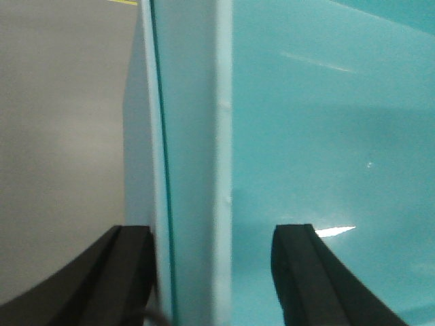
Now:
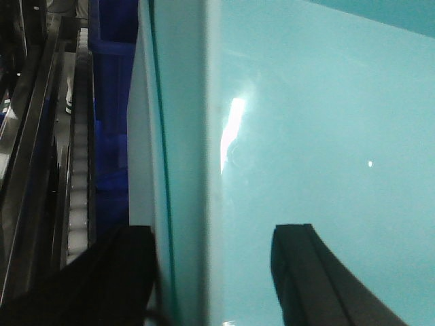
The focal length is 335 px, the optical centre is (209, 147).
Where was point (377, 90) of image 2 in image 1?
[371, 87]
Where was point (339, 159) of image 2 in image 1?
[332, 155]
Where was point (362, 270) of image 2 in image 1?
[353, 265]
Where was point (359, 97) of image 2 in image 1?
[354, 93]
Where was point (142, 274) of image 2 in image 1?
on the gripper
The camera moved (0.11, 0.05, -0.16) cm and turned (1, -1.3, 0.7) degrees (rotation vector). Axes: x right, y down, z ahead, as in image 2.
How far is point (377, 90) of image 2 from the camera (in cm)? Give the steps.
In image 1: (371, 87)
Lens distortion: small
Corrected for the turn = (371, 87) rotated by (-1, 1.3, -0.7) degrees = (379, 90)
Shift in x = 379 − 377 = 2 px, too small to triangulate
Estimated depth ≈ 24.8 cm
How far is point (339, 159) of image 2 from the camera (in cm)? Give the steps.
In image 1: (332, 155)
Lens distortion: small
Corrected for the turn = (332, 155) rotated by (-1, 1.3, -0.7) degrees = (341, 159)
Shift in x = 341 − 339 = 2 px, too small to triangulate
Estimated depth ≈ 23.1 cm
